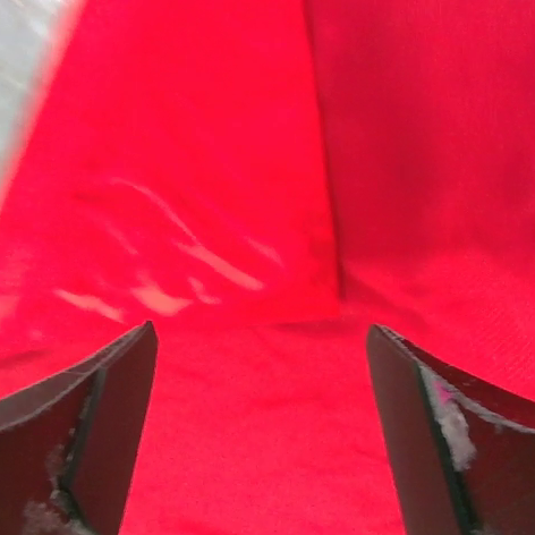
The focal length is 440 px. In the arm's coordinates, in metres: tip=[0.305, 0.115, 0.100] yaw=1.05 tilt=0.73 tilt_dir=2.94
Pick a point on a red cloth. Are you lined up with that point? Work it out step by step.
Red cloth: at (167, 201)
Where the gripper would land, going straight down: (306, 285)
Offset right in the picture ≈ -0.075 m
Offset up in the picture ≈ 0.043 m
Picture right, in the arm's axes = (cos(yaw), sin(yaw)) = (cos(1.05), sin(1.05)) = (0.498, 0.867)
Picture up, in the arm's axes = (-sin(yaw), cos(yaw)) = (-0.867, 0.498)
Move = offset right · picture right + offset up · picture up = -0.075 · (0.498, 0.867) + 0.043 · (-0.867, 0.498) = (-0.075, -0.044) m
New position = tip + move = (0.305, 0.115) + (-0.075, -0.044) = (0.230, 0.071) m
Distance to move = √((-0.075)² + (-0.044)²) = 0.087 m
Lined up (within 0.02 m)? 0.087 ≥ 0.02, so no
